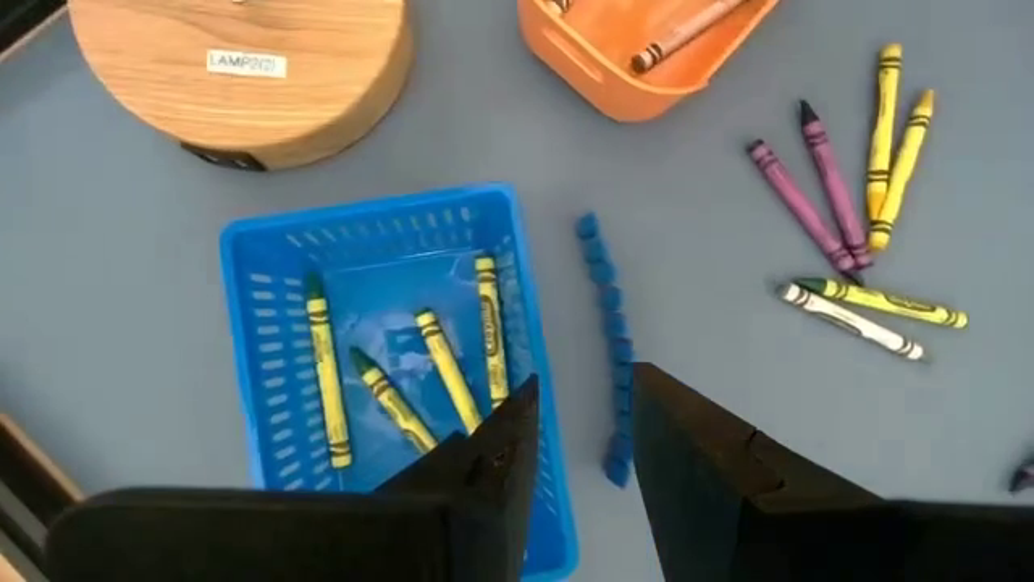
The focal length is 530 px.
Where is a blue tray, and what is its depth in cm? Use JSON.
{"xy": [259, 324], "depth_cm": 20.2}
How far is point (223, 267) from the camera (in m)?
0.190
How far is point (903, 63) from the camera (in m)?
0.277
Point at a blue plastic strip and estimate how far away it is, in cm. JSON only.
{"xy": [621, 345], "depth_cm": 25.0}
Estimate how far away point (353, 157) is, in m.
0.253
